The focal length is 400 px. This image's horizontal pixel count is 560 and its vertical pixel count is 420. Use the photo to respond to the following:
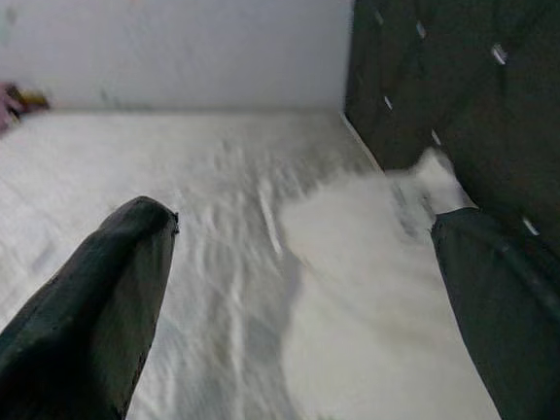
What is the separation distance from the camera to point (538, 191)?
505 mm

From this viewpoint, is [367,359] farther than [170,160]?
No

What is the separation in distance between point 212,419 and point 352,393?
0.668 feet

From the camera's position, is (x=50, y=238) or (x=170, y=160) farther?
(x=170, y=160)

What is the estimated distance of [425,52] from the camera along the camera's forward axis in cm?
77.8

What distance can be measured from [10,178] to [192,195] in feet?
1.55

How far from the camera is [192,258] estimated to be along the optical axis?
29.00 inches

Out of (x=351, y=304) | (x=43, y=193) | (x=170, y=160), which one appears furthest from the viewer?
(x=170, y=160)

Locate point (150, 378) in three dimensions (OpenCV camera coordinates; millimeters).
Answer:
(-172, 224, 526)

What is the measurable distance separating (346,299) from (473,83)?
1.379ft

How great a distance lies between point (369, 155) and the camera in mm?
1118

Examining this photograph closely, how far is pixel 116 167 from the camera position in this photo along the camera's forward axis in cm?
102.8

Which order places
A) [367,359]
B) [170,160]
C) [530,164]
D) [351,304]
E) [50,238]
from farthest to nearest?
[170,160] > [50,238] > [530,164] > [351,304] > [367,359]

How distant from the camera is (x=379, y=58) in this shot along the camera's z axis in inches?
40.34

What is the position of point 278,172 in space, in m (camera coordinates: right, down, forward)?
(-0.005, -0.097, 1.026)

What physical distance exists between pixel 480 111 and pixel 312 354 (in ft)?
1.49

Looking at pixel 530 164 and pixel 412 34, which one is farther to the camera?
pixel 412 34

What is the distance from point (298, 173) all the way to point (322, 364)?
2.162ft

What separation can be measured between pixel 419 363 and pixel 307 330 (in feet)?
0.43

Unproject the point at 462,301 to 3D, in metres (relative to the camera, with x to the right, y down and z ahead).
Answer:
(0.042, 0.021, 0.093)

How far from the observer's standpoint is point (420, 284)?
436mm

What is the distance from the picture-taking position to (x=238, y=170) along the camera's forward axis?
103.2 centimetres

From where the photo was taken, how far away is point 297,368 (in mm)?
439
